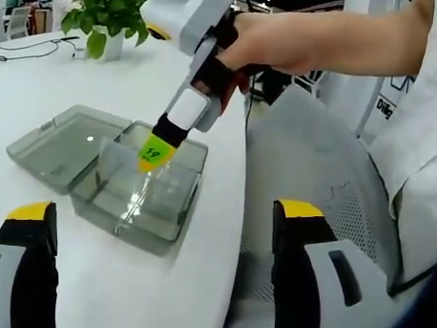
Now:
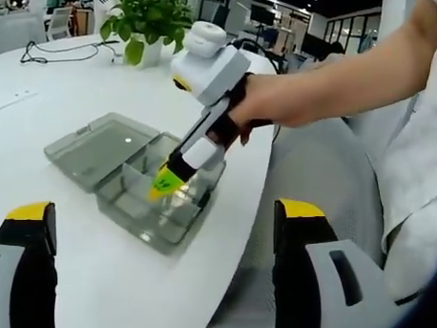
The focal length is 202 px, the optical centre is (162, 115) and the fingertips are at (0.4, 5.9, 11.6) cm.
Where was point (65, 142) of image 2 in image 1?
[29, 140]
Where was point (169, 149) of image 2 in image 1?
[145, 136]
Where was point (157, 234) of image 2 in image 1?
[148, 233]
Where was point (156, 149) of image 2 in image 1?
[131, 139]
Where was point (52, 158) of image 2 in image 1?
[17, 158]
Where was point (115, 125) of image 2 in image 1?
[82, 119]
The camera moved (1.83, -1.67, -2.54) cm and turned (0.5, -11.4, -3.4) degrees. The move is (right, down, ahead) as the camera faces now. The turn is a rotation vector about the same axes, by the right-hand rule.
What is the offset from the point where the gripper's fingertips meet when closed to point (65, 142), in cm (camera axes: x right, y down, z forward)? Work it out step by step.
Match in image 1: (29, 140)
Lens distortion: too large to triangulate
Estimated depth: about 29.5 cm
Right of the camera: about -15.6 cm
Down from the camera: about 4.4 cm
Offset = (right, down, depth) - fingertips = (-15.6, 4.4, 29.5) - (0.4, 5.9, 11.6) = (-16.0, -1.5, 17.9) cm
Is that point where the fingertips would close? no
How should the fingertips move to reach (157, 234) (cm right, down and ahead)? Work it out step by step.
Match in image 1: (148, 233)
Lens distortion: noticeable, but triangulation still works here
With the camera's turn undone = (148, 233) rotated by (-0.5, 11.4, 3.4) degrees = (181, 236)
Parallax in x = 181 - 157 = 24 px
Pixels from centre = 181 - 162 = 19 px
Depth = (focal length * move right - pixels from centre * move ahead) / parallax = (202 * 1.83 - 19 * (-2.54)) / 24 = (369.66 - (-48.26)) / 24 = 417.92 / 24 = 17.4 cm
Right of the camera: about -0.5 cm
Down from the camera: about 11.7 cm
Offset = (right, down, depth) - fingertips = (-0.5, 11.7, 17.4) - (0.4, 5.9, 11.6) = (-0.9, 5.8, 5.8) cm
Is that point where the fingertips would close? no
